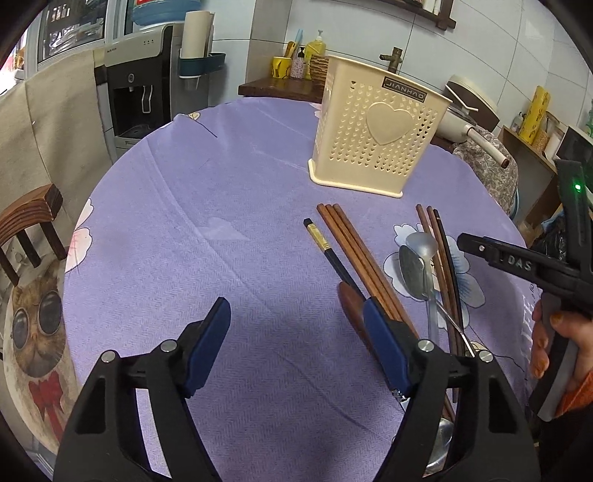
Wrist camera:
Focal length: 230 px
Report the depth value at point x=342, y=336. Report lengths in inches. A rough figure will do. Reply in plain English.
Around 6 inches.
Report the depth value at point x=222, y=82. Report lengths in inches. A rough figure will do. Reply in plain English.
Around 27 inches.
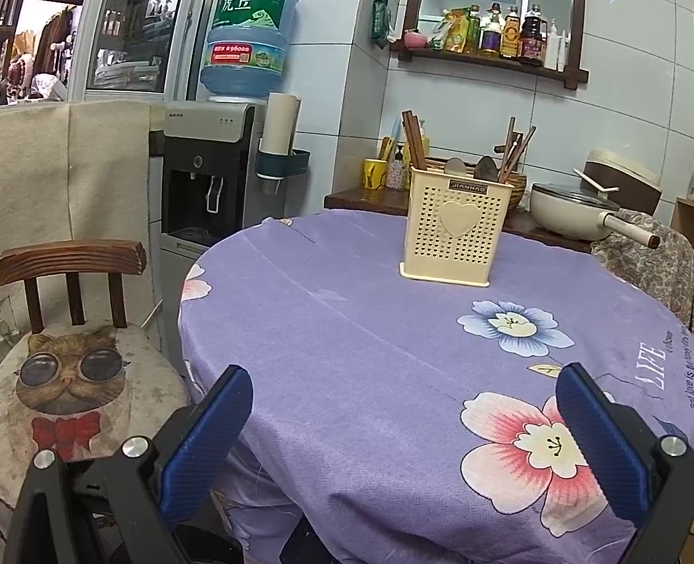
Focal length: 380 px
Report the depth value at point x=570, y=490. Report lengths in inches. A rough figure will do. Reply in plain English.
Around 7 inches.
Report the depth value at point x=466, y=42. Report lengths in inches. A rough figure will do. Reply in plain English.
Around 44 inches.
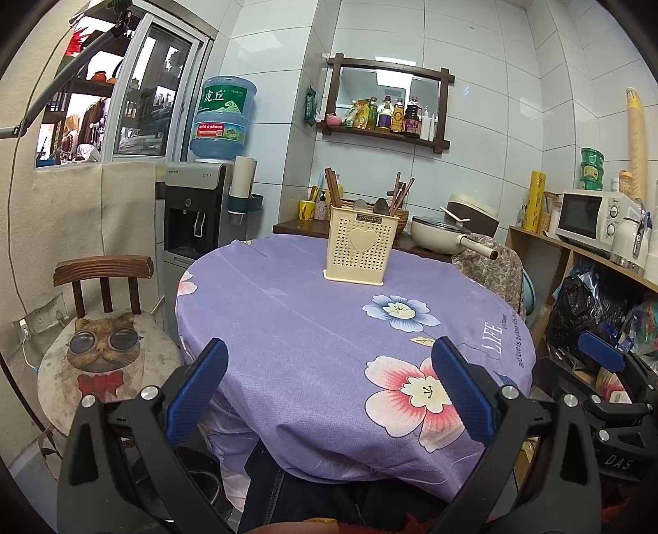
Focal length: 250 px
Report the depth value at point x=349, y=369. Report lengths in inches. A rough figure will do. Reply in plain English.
Around 11 inches.
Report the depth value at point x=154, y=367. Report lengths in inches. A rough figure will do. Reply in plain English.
Around 13 inches.
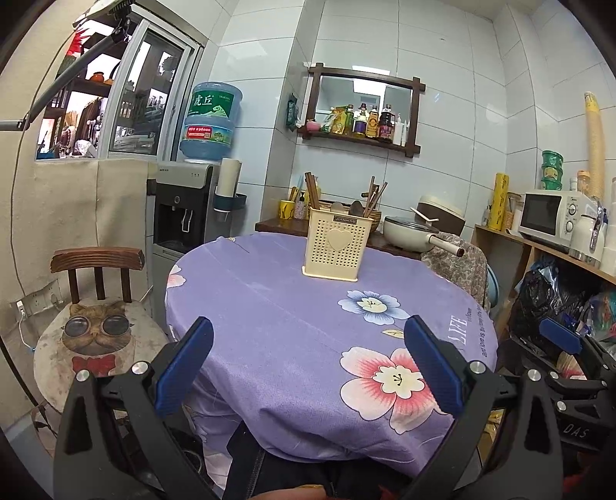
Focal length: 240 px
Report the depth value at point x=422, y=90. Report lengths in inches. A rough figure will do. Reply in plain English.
Around 45 inches.
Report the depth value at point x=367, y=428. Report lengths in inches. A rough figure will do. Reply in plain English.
Around 7 inches.
